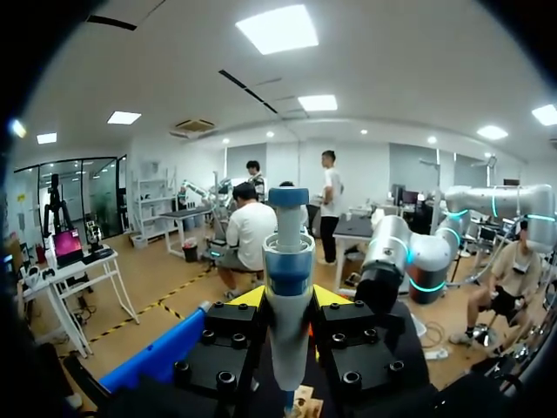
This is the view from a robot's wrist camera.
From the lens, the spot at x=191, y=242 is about 2.76 meters away.
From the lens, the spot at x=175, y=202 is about 4.47 meters away.
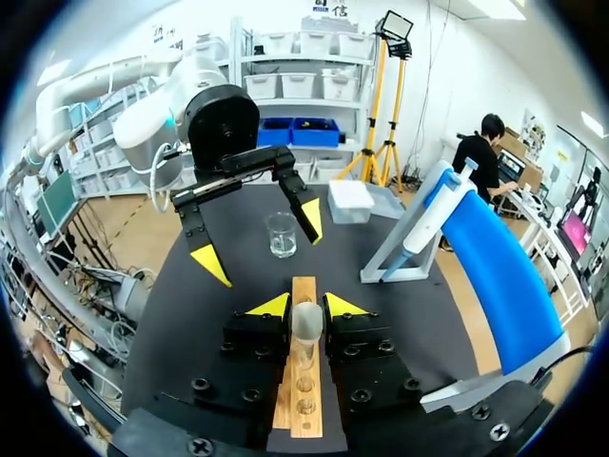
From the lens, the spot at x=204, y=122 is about 0.13 meters away.
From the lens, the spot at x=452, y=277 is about 1.27 meters away.
